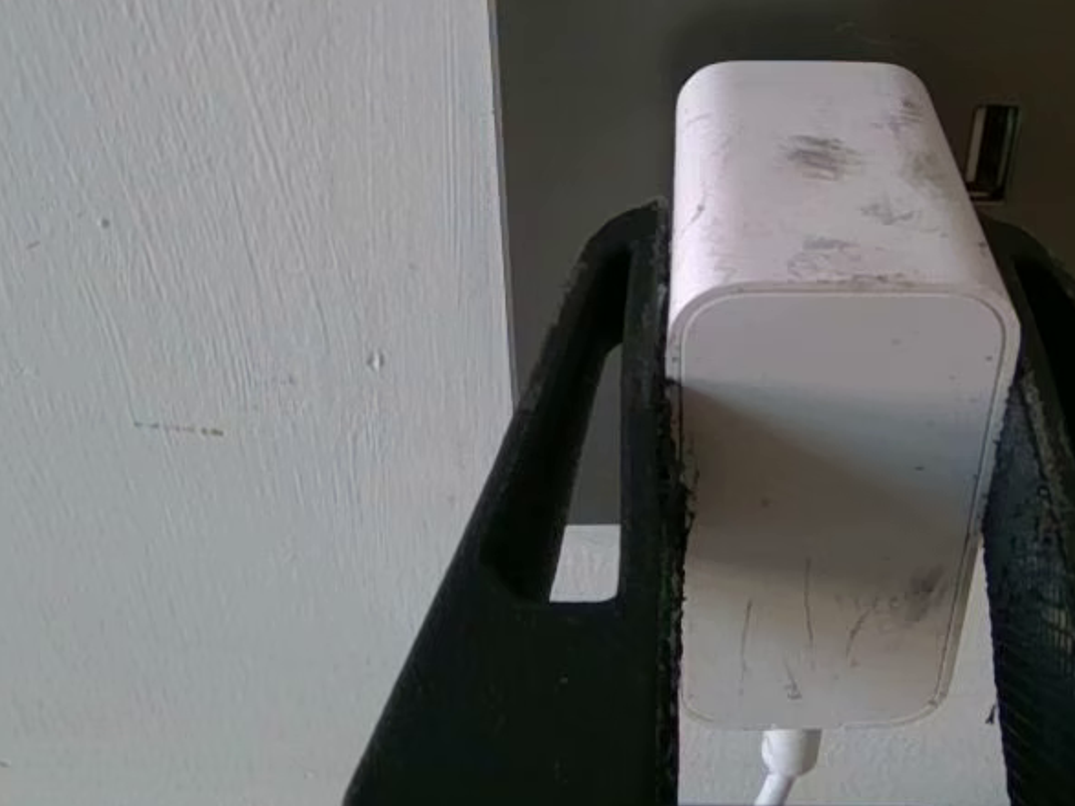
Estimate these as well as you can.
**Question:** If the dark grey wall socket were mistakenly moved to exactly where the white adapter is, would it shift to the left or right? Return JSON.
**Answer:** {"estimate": "left"}

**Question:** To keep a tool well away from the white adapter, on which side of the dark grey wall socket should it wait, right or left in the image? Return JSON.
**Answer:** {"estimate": "right"}

